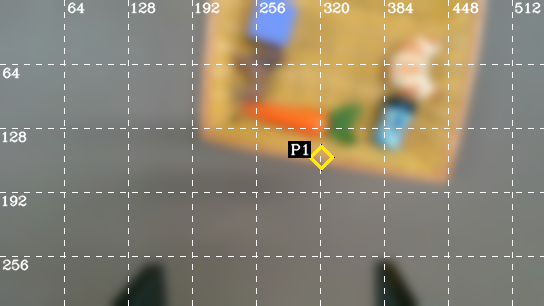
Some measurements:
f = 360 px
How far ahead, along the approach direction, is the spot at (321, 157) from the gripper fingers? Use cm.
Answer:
39 centimetres
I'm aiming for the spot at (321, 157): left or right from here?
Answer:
right
